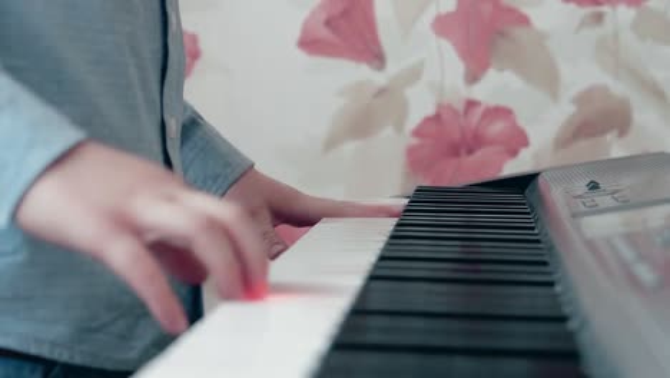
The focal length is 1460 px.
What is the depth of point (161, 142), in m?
0.807
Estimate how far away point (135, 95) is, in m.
0.783
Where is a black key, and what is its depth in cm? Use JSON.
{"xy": [458, 334], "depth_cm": 54.4}
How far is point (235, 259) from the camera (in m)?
0.561
